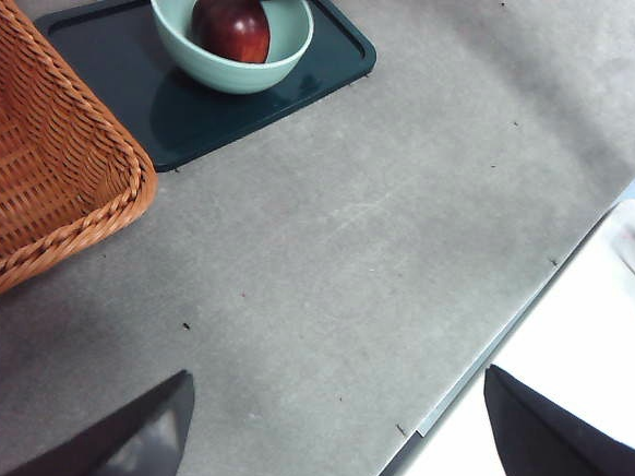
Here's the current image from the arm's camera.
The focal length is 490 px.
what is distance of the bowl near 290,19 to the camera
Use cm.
41 centimetres.
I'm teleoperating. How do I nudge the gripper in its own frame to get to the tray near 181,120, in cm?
13 centimetres to the left, then 4 centimetres up, then 30 centimetres forward.
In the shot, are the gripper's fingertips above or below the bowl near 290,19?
Below.
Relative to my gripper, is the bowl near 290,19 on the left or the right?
Left.
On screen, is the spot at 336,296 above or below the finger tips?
Above.
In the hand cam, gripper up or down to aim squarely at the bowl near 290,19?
Up.
